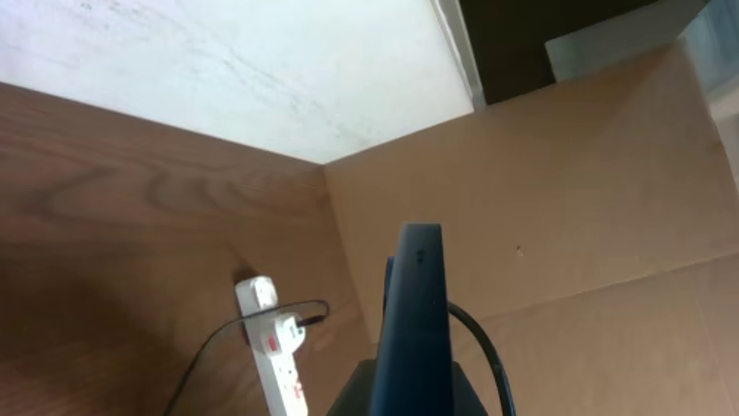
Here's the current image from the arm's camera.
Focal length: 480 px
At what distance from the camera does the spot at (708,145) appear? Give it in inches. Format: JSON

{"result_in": 32.5}

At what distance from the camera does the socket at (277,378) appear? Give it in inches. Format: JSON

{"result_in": 24.8}

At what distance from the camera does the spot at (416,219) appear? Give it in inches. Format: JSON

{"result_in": 39.6}

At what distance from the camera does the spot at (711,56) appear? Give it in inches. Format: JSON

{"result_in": 101.5}

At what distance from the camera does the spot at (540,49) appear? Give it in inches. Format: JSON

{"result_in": 37.8}

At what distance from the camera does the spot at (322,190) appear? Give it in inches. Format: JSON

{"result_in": 41.3}

